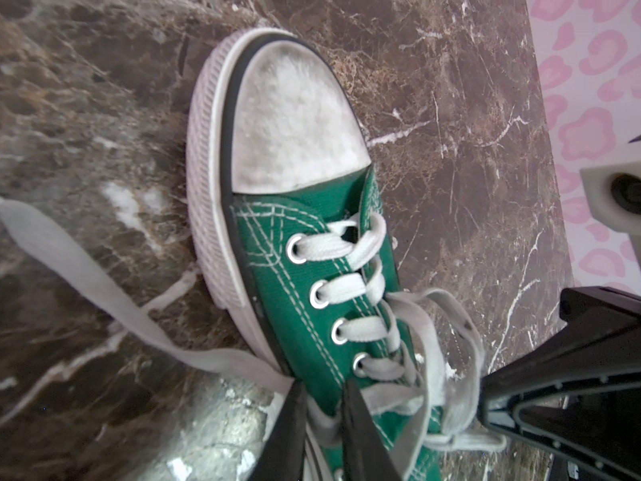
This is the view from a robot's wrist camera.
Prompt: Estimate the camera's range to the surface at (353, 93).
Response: 0.173 m, roughly.

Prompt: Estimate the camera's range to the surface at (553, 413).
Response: 0.130 m, roughly.

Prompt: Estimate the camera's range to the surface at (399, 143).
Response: 0.200 m, roughly.

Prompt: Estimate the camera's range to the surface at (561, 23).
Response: 0.483 m, roughly.

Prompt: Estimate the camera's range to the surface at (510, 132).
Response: 0.360 m, roughly.

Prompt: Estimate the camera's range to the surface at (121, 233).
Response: 0.094 m, roughly.

